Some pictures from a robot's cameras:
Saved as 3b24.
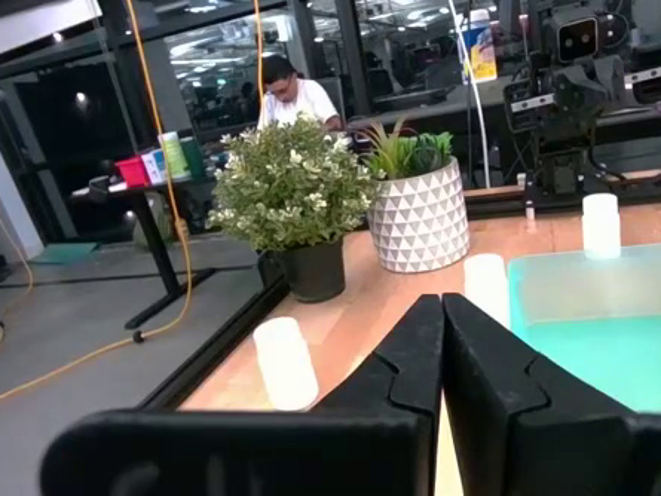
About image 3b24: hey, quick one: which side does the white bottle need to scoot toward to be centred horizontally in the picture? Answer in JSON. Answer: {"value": "left"}
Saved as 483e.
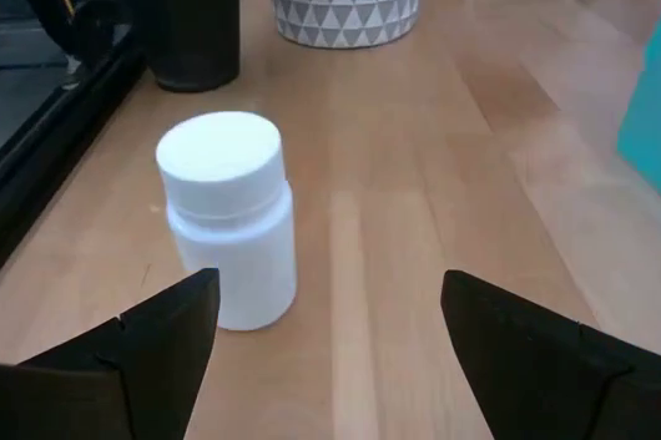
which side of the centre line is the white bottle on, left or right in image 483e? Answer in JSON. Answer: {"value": "left"}
